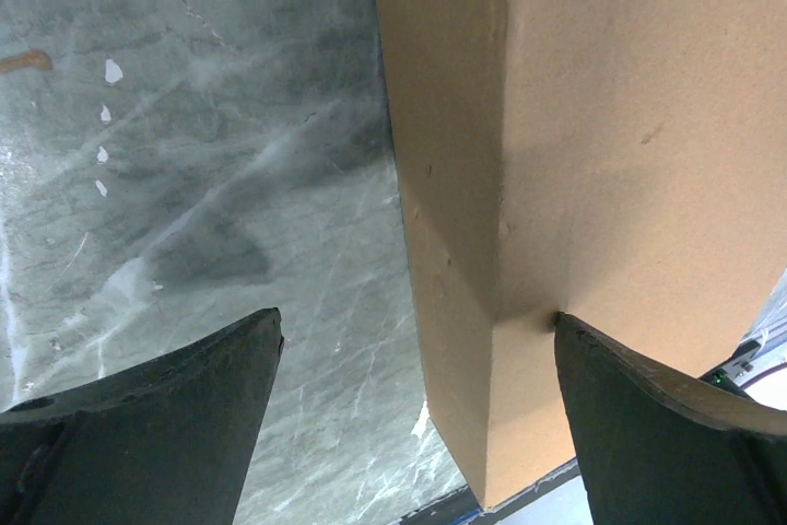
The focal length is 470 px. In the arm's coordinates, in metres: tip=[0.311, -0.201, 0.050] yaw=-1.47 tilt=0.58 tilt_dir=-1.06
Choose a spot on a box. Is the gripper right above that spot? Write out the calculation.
Box: pixel (629, 163)
Going straight down, the gripper lands at: (364, 254)
Offset right in the image ≈ 0.048 m
Offset up in the image ≈ 0.053 m
Image right, in the arm's axes = (cos(yaw), sin(yaw)) = (cos(-1.47), sin(-1.47)) = (0.101, -0.995)
Image up, in the arm's axes = (-sin(yaw), cos(yaw)) = (0.995, 0.101)
Move = offset right * image right + offset up * image up = 0.048 * (0.101, -0.995) + 0.053 * (0.995, 0.101) = (0.058, -0.042) m
Goal = tip + move = (0.311, -0.201) + (0.058, -0.042) = (0.369, -0.243) m
Length of the move = sqrt(0.058^2 + (-0.042)^2) = 0.072 m
Lined up (within 0.02 m)? 0.072 >= 0.02, so no
